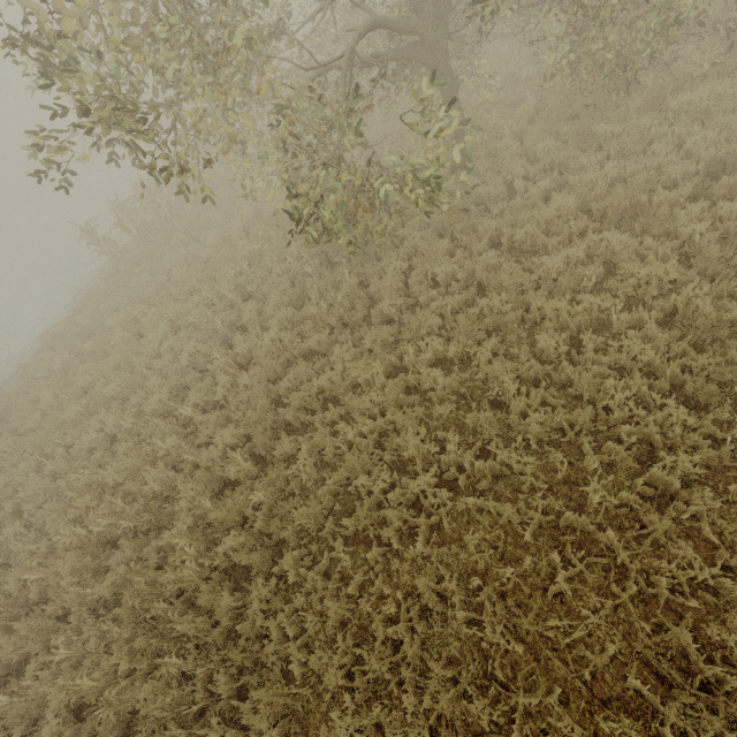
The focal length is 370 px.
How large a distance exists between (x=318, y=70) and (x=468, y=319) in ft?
20.3

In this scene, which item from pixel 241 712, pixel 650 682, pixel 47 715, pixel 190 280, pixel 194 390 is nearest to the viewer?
pixel 650 682

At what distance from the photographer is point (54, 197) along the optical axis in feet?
100

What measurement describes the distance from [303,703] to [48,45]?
9.01 metres

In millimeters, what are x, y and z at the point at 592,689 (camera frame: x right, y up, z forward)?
(2226, -3187, 3662)

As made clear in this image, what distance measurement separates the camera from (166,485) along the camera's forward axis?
273 inches

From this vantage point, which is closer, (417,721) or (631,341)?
(417,721)

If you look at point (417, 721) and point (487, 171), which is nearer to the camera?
point (417, 721)

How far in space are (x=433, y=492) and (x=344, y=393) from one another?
7.52ft

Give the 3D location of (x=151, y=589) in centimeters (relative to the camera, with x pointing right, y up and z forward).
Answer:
(-335, -340, 569)

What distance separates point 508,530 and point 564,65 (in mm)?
8148

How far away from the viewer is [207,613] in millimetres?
5586

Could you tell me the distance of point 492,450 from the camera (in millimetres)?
5176

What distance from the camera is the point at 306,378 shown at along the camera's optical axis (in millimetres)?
7434

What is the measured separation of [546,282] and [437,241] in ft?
7.87

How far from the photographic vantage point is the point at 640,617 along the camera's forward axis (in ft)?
12.5

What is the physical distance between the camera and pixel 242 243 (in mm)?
11055

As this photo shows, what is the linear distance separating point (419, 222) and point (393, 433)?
5234 mm

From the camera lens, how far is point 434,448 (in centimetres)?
524

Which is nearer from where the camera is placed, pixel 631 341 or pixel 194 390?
pixel 631 341

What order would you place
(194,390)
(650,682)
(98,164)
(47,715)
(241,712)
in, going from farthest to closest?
1. (98,164)
2. (194,390)
3. (47,715)
4. (241,712)
5. (650,682)

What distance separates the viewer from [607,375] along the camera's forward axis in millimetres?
5258
